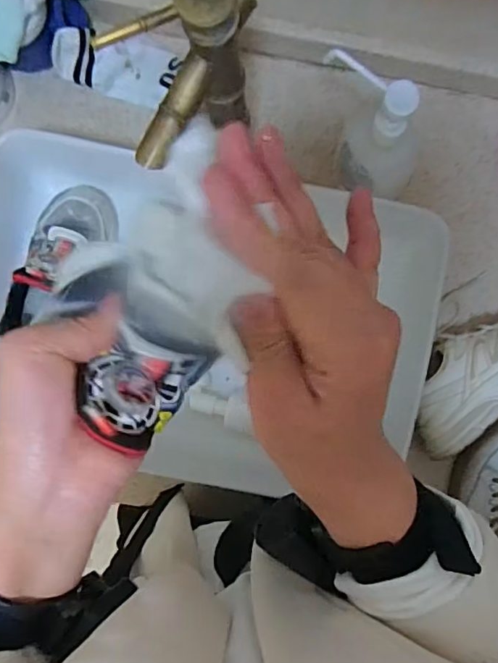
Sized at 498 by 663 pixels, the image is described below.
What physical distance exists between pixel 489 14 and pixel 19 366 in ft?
2.031

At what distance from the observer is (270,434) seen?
0.732ft

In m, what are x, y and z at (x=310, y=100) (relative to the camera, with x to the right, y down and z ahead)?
(0.077, -0.266, 0.714)

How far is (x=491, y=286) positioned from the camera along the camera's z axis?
0.674 m

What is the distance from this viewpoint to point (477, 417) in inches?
23.04

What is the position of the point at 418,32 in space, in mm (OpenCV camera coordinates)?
(186, -311, 647)

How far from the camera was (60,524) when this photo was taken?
0.800 ft

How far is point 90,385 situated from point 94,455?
0.036m

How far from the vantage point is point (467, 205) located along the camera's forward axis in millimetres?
682

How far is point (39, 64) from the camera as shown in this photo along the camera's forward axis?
68.6 centimetres

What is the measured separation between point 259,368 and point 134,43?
1.983 ft

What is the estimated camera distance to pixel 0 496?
9.54 inches

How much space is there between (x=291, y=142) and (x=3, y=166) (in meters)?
0.325

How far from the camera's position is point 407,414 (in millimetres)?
559

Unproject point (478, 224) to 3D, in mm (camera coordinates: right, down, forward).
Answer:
(282, -119, 683)

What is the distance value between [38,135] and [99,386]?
0.450 meters

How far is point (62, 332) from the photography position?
25.7 centimetres
